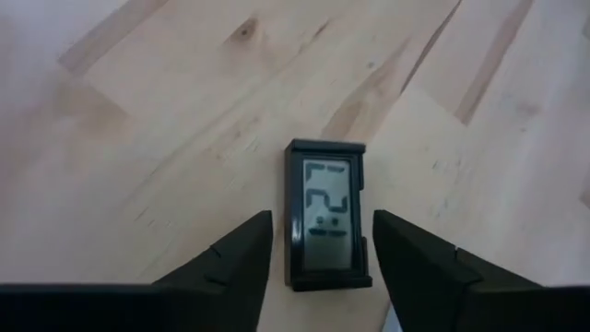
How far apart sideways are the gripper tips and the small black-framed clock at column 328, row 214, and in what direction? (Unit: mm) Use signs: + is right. +3
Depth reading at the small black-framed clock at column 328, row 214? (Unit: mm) 130
